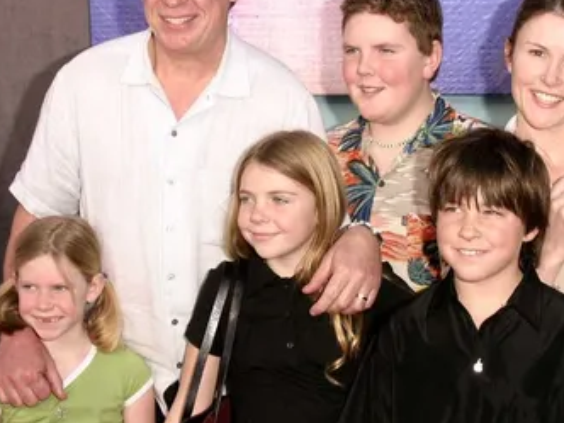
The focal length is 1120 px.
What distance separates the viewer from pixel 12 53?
3.44 meters

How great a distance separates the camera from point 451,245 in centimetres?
183

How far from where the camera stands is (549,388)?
5.82 feet

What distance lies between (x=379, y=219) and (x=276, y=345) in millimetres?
335

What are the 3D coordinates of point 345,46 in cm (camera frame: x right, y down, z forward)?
(13, -33, 223)

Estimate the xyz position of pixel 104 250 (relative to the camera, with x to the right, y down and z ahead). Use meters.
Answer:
(-0.37, 0.08, 2.40)

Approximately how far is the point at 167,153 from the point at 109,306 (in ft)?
1.10

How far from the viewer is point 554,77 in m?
2.02

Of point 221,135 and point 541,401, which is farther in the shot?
point 221,135

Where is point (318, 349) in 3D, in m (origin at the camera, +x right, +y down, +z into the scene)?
(0.07, 0.25, 2.03)

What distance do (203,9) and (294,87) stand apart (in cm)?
25

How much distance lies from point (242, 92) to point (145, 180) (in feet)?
0.89

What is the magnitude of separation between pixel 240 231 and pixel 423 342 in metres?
0.45

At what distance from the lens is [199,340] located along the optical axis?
6.98 feet

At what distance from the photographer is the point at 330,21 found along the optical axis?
309 cm

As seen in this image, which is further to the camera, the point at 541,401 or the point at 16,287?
the point at 16,287

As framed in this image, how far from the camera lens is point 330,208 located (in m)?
2.08

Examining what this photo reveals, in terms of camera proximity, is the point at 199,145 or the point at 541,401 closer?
the point at 541,401

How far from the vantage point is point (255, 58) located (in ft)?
7.88

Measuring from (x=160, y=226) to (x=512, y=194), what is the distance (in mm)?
818

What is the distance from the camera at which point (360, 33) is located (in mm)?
2195
